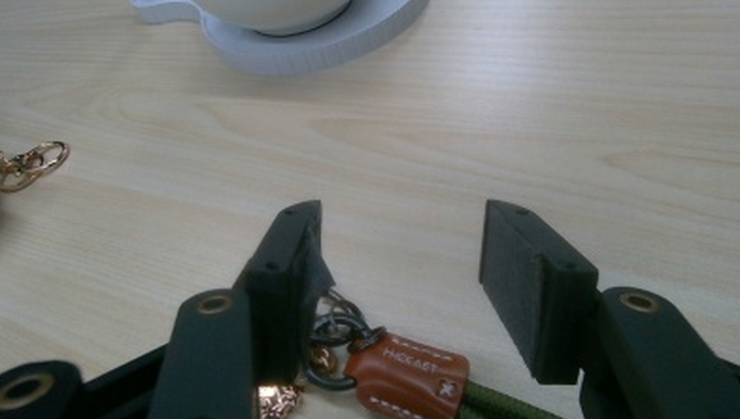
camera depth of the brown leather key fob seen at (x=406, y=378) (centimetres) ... 12.8
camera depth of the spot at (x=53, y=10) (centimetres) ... 40.1
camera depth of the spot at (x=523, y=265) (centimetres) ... 8.2
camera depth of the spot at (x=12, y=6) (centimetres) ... 43.0
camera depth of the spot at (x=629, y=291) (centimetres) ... 7.1
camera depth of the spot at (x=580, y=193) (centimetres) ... 16.7
